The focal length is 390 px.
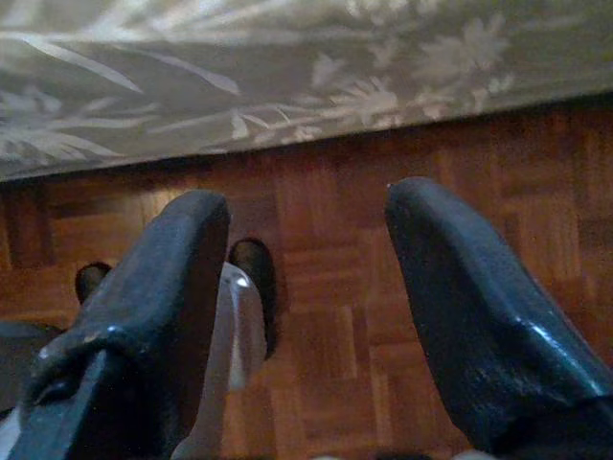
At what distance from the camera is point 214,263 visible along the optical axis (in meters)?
0.087

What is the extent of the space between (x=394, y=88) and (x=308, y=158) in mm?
240

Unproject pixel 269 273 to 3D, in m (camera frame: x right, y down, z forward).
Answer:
(-0.057, 0.082, 0.654)

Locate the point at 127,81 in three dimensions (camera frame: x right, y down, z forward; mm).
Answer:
(-148, -122, 324)

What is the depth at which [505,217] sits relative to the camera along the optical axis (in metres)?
0.668

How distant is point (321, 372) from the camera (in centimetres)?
68.3

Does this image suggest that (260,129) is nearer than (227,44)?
No

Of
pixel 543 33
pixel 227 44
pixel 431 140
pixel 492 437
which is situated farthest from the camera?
pixel 431 140

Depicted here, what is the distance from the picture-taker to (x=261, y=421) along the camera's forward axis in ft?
2.260

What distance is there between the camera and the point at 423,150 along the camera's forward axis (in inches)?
25.67

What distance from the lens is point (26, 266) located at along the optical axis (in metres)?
0.666

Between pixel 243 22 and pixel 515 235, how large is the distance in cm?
59.8

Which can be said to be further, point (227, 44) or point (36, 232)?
point (36, 232)

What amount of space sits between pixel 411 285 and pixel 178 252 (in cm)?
5.5

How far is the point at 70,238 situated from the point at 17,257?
99mm

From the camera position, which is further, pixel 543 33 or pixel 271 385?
pixel 271 385

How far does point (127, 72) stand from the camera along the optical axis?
31.1cm

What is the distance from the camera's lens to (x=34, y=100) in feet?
1.065

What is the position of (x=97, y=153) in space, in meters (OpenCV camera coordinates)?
(-0.251, -0.088, 0.467)

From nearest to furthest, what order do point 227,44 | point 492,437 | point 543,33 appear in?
point 492,437
point 227,44
point 543,33

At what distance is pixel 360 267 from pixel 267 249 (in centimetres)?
16.5

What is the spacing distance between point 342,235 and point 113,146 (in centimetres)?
37.8

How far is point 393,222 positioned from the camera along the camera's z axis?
10.1cm
